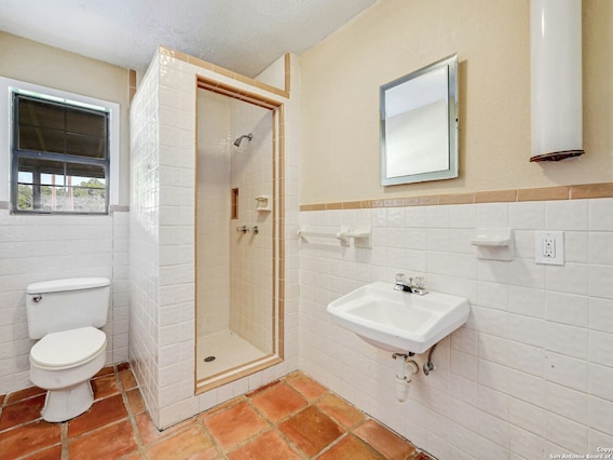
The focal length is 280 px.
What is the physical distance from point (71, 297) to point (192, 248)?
3.45 feet

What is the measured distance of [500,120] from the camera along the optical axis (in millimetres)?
1234

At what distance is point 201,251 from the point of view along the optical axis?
2758mm

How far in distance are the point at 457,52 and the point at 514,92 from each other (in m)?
0.35

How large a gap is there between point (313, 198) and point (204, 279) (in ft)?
4.79

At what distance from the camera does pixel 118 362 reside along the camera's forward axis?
7.52ft

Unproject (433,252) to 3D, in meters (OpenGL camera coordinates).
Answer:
(0.63, -0.11, -1.45)

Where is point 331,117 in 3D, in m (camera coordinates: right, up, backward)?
(0.17, 0.78, -1.97)

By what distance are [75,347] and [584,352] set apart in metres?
2.51

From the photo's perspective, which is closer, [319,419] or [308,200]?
[319,419]

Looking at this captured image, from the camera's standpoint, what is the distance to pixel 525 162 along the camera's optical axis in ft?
3.84

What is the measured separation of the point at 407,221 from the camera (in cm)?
155

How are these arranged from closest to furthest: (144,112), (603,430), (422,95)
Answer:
1. (603,430)
2. (422,95)
3. (144,112)

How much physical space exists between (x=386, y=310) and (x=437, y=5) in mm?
1547

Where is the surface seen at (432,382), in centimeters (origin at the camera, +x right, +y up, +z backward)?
(63, -77, -145)

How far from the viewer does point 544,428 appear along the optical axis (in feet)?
3.71

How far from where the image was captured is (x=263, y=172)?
7.83ft

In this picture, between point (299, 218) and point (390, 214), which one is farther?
point (299, 218)

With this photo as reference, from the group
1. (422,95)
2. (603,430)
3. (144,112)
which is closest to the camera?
(603,430)

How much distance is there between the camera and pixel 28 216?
6.35ft

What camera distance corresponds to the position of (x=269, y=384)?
6.64 ft

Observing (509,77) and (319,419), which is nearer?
(509,77)

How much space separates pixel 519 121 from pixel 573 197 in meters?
0.36
